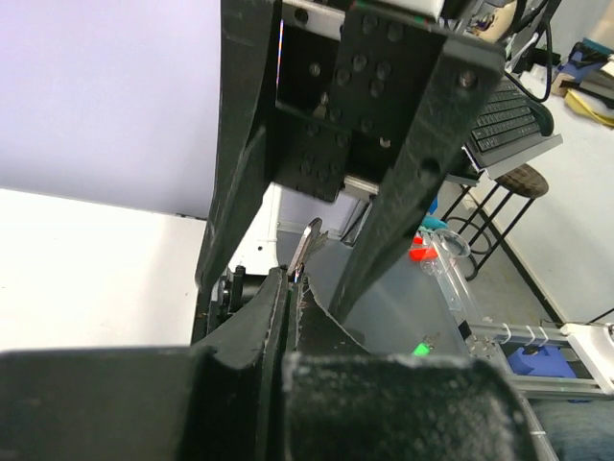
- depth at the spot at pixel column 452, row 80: 13cm
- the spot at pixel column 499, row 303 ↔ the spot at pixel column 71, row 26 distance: 233cm
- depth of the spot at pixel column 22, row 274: 58cm
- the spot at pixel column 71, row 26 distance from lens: 58cm
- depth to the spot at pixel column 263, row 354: 7cm
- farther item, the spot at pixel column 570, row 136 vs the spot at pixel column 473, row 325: The spot at pixel column 570, row 136
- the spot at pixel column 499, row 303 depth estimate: 220cm
